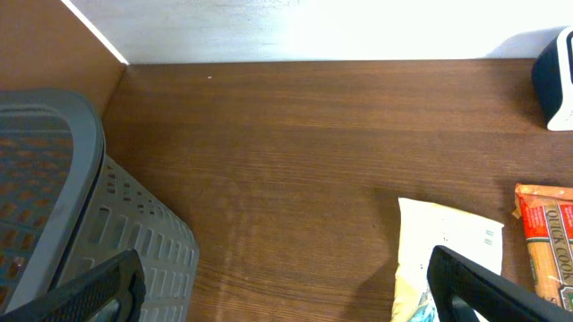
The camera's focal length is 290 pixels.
side shift to align with the grey basket at column 72, row 206 (cm; count right as positive) ... -12.2
side shift to align with the pale snack bag at column 432, row 227 (cm; use signs: + is right) ... 17.7
the grey basket at column 72, row 206 distance from viewpoint (cm) ... 16.4
